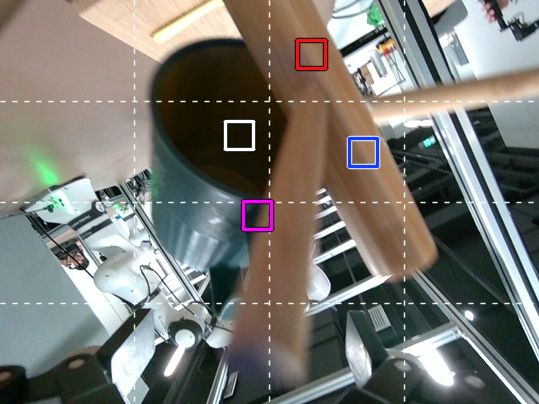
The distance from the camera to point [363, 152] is 10 cm.
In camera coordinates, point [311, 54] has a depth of 9 cm.
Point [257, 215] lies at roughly 12 cm from the camera.
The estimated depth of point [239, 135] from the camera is 16 cm.
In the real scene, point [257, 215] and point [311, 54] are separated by 6 cm, point to point.
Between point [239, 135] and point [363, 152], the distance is 8 cm.
